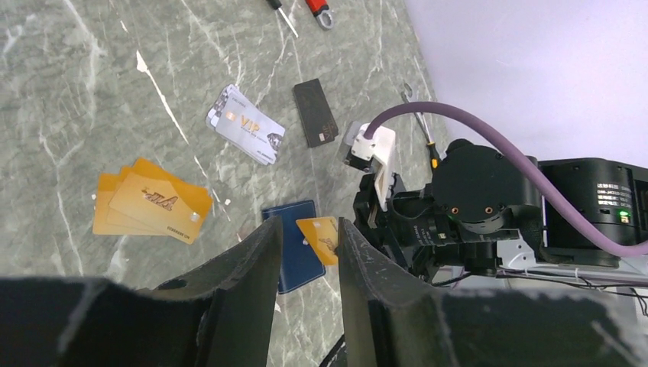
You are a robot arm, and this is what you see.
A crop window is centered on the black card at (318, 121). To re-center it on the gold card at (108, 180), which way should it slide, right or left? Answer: Left.
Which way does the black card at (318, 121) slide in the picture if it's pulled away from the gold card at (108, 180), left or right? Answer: Right.
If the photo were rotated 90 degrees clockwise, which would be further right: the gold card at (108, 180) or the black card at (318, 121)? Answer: The black card.
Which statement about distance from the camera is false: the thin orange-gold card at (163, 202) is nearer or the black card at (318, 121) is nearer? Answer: The black card is nearer.
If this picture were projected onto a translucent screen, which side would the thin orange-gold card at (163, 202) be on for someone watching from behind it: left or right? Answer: Right.
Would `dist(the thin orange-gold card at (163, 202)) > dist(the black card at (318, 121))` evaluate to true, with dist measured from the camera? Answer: No.
